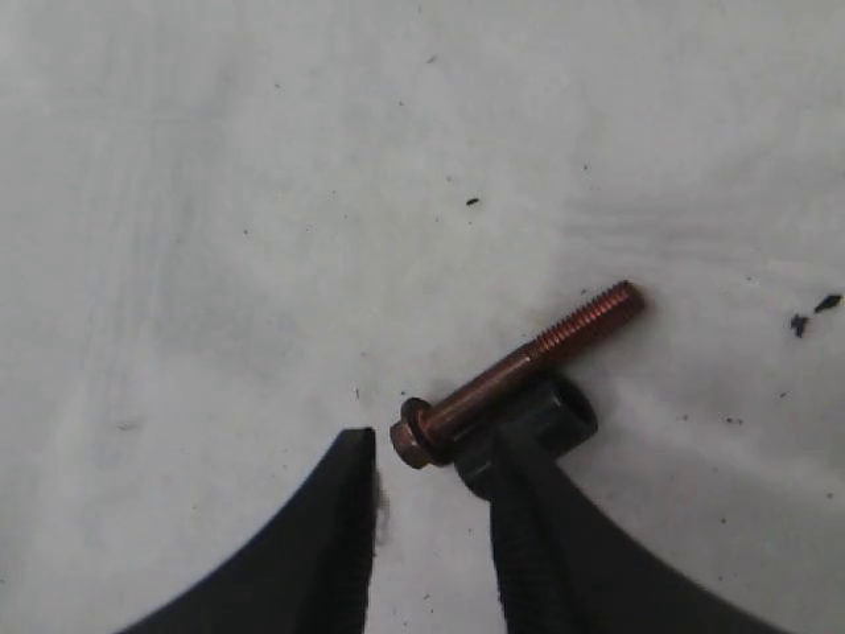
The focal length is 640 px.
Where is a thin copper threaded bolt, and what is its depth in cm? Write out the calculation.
Pixel: (427, 429)
Edges: (399, 453), (618, 282)
Span in pixels = sqrt((618 - 399)^2 + (453 - 282)^2) = 278 px
Physical span: about 7.1 cm
Depth = focal length * physical span / span in pixels = 640 * 7.1 / 278 = 16.3 cm
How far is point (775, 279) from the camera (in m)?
0.138
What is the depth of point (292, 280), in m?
0.196
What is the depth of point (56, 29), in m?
0.236
